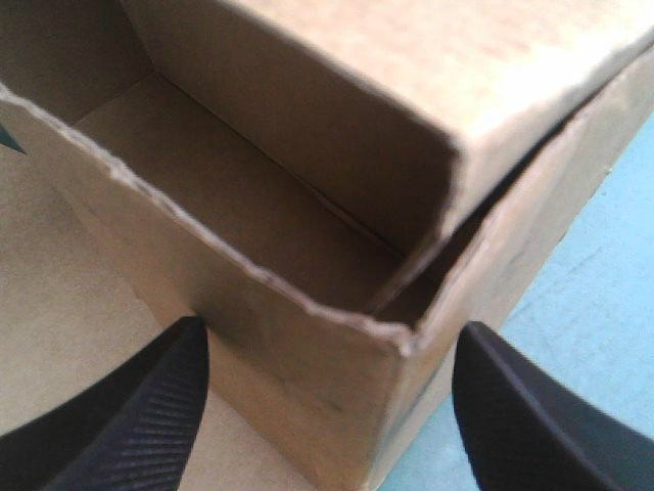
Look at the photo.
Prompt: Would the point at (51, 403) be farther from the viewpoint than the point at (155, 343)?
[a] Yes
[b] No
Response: a

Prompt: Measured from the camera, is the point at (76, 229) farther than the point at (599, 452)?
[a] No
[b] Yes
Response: b

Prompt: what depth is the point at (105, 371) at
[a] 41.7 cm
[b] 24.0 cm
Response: b

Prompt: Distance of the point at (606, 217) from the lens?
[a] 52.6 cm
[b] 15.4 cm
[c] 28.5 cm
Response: c

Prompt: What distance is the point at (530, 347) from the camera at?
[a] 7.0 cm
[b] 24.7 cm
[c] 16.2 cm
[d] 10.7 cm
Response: b

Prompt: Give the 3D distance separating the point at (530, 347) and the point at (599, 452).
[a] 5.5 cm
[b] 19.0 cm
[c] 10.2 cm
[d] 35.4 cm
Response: b

